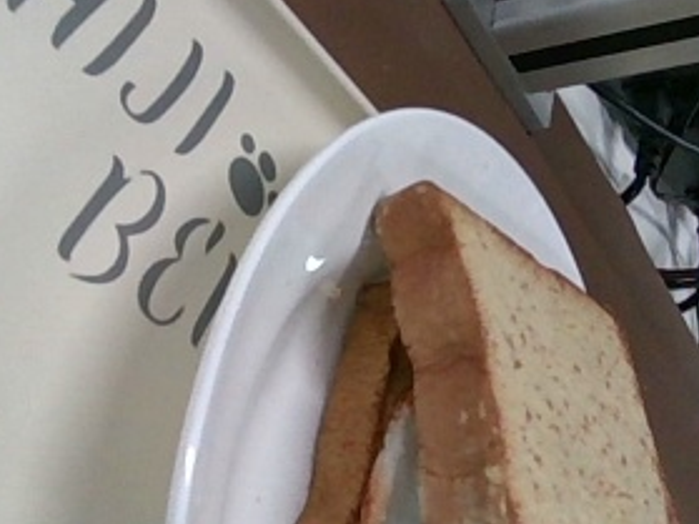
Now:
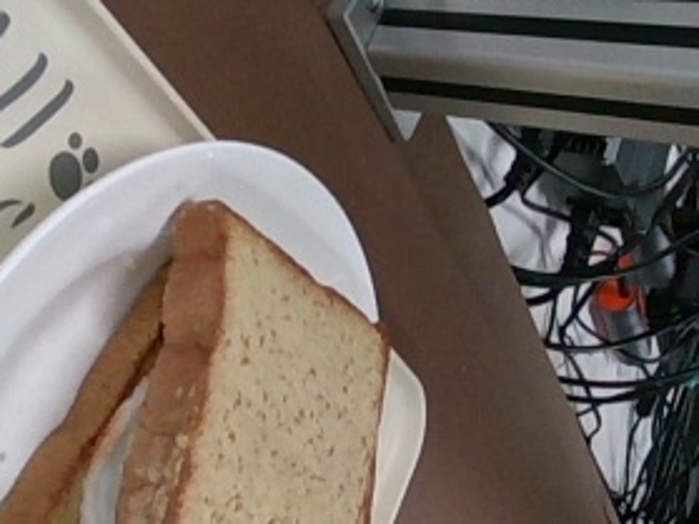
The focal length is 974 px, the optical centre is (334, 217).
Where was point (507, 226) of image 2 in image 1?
[641, 226]
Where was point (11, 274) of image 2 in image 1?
[256, 269]
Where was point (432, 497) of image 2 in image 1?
out of view
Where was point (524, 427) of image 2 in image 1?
out of view
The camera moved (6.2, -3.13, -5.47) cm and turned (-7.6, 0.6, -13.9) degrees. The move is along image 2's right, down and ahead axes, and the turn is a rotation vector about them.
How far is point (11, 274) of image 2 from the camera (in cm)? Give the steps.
Match in image 1: (256, 269)
Lens distortion: small
With the camera's turn undone = (256, 269) rotated by (7.6, -0.6, 13.9) degrees = (251, 119)
Shift in x = 251 - 11 = 240 px
Pixels from centre = 251 - 334 = -83 px
Depth = (focal length * move right - pixels from centre * move ahead) / shift = (974 * 6.2 - (-83) * (-5.47)) / 240 = (6038.8 - 454.01) / 240 = 5584.79 / 240 = 23.3 cm
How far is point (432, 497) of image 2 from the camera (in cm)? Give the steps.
Match in image 1: out of view, so can't triangulate
Depth ≈ 55.0 cm
